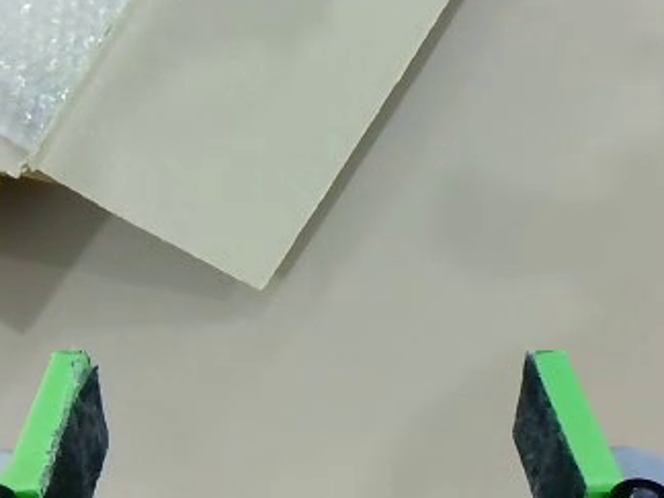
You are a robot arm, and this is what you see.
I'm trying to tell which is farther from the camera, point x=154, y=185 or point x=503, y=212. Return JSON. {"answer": "point x=503, y=212"}
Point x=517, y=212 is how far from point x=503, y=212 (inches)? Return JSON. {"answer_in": 0.3}
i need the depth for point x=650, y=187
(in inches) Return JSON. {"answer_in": 14.8}
